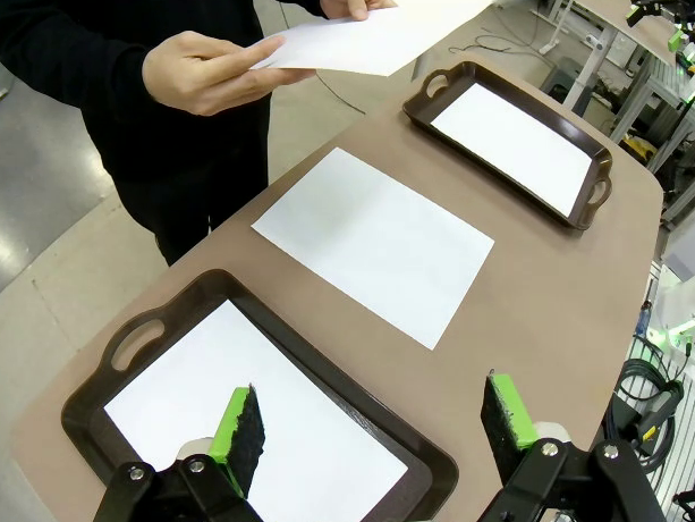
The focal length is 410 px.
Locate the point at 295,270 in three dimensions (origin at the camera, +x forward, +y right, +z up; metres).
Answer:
(0.538, -0.069, -0.013)

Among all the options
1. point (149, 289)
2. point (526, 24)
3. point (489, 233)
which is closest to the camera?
point (149, 289)

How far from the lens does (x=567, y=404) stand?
0.482 meters

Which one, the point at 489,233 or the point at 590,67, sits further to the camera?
the point at 590,67

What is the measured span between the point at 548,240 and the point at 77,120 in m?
2.358

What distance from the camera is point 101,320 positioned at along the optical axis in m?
1.356

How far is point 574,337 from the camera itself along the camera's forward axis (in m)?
0.534

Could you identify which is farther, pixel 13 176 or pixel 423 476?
pixel 13 176

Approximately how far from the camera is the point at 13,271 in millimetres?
1391

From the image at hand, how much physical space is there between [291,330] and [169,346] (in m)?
0.154

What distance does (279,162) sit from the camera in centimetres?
182.6

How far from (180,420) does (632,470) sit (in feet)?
1.484

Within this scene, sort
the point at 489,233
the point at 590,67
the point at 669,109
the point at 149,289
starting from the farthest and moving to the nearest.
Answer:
the point at 669,109 → the point at 590,67 → the point at 489,233 → the point at 149,289

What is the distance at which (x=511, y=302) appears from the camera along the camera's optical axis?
55.2cm

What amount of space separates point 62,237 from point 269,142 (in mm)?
1069

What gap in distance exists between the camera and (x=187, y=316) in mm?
479

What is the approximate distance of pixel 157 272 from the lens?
1484 millimetres

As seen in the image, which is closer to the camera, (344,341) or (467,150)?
(344,341)

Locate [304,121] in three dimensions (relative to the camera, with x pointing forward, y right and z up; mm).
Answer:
(1979, -217, 701)

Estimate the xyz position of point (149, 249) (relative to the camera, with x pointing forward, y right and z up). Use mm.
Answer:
(1532, -806, 48)

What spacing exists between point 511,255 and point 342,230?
10.24 inches

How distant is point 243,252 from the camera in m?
0.542

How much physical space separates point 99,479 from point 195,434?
144 mm
